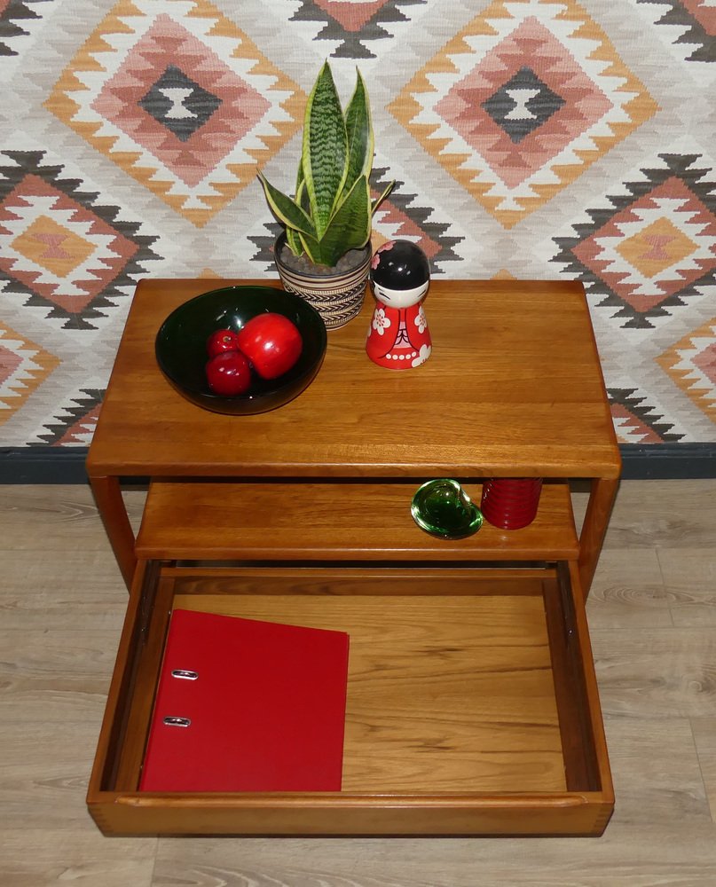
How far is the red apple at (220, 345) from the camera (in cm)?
140.4
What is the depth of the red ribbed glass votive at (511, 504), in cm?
153.4
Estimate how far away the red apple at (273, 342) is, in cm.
138.1
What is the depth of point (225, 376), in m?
1.37
